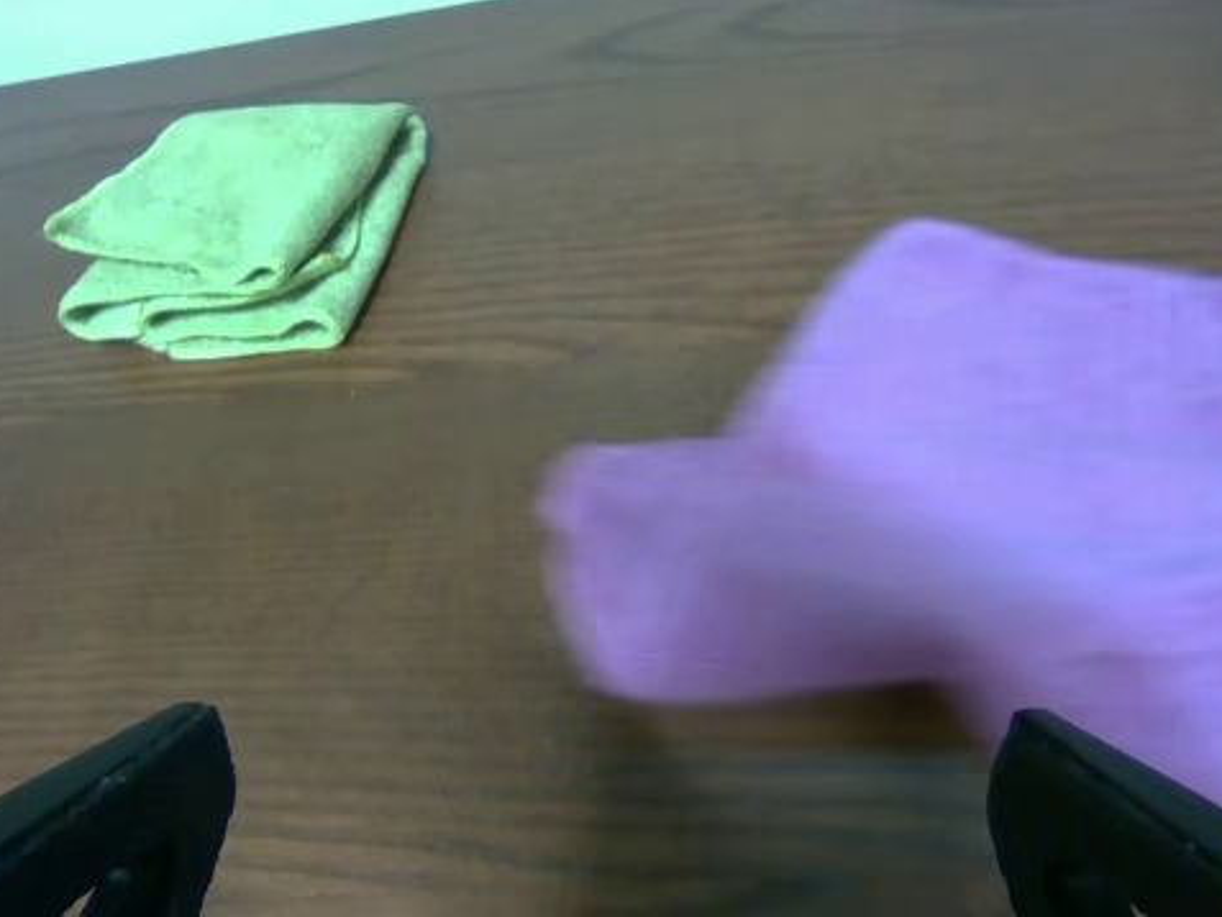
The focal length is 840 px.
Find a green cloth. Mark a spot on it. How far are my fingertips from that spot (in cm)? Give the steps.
Where the fingertips would meet: pixel (595, 752), depth ≈ 9.5 cm
Green cloth: pixel (234, 229), depth ≈ 35.6 cm
Forward = object depth − fingertip depth = 35.6 − 9.5 = 26.1 cm
Right of the fingertips ≈ -15.8 cm
Down from the fingertips ≈ -13.2 cm
Distance = √(forward² + right² + down²) = √(26.1² + (-15.8)² + (-13.2)²) = 33.2 cm
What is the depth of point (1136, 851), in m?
0.070
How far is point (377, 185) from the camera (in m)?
0.383
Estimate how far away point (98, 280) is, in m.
0.355
